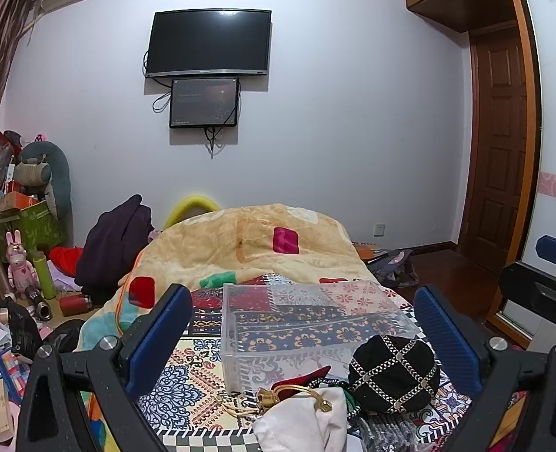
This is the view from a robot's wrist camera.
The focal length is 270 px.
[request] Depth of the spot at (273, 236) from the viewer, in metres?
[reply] 0.843
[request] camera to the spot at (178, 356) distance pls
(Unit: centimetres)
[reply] 34.0
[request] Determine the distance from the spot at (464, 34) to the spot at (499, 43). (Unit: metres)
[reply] 0.440
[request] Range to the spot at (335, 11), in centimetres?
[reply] 135.4
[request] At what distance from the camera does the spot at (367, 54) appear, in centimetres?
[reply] 148.7
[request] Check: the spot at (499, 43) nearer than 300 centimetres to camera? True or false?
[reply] True
